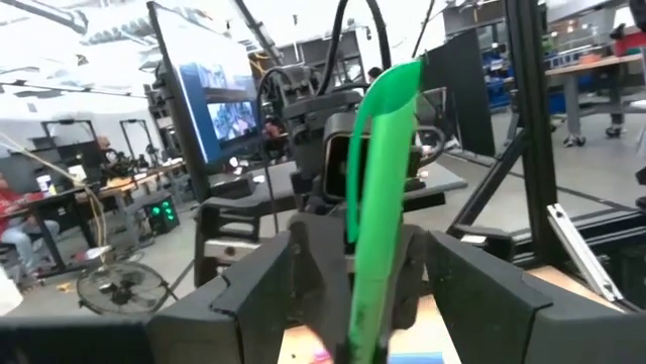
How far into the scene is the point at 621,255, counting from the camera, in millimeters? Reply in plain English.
The estimated depth of the point at 621,255 from the camera is 535 millimeters.
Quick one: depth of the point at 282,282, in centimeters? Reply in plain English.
The point at 282,282 is at a depth of 8.9 centimeters.
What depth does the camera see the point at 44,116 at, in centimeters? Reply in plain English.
The point at 44,116 has a depth from the camera of 427.5 centimeters.
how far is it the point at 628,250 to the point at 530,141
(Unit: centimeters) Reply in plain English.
The distance of the point at 628,250 from the point at 530,141 is about 25.4 centimeters.
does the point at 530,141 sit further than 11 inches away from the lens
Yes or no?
yes
